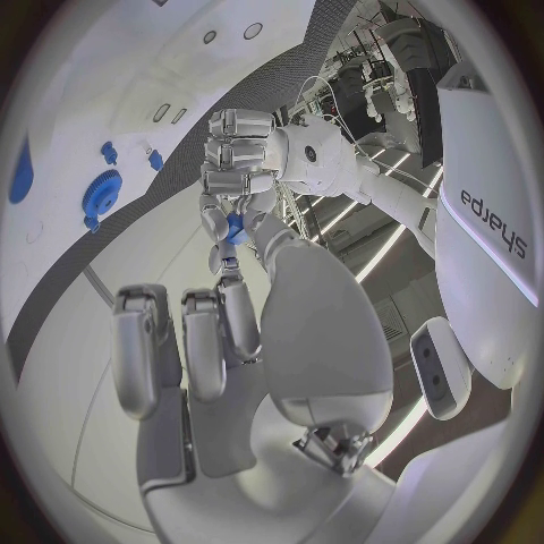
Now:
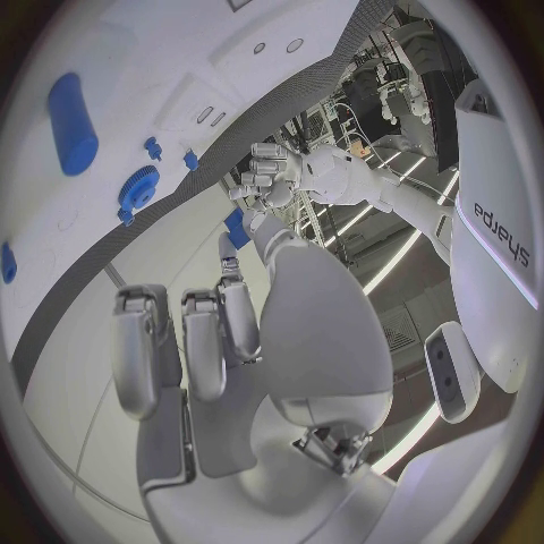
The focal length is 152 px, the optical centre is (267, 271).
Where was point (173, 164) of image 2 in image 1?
[135, 167]
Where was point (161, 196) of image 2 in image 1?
[130, 199]
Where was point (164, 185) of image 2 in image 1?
[129, 188]
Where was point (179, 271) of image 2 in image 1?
[162, 274]
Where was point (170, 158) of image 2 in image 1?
[130, 160]
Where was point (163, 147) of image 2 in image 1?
[120, 151]
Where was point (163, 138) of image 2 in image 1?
[120, 142]
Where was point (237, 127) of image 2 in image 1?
[206, 123]
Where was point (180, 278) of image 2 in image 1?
[163, 281]
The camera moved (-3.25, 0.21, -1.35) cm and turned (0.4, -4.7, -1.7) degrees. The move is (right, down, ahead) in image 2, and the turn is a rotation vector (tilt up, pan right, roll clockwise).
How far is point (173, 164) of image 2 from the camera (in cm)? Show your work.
Same point in image 1: (135, 167)
Lens distortion: too large to triangulate
Depth ≈ 19.8 cm
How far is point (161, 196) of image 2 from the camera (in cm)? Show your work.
Same point in image 1: (130, 199)
Lens distortion: too large to triangulate
Depth ≈ 25.9 cm
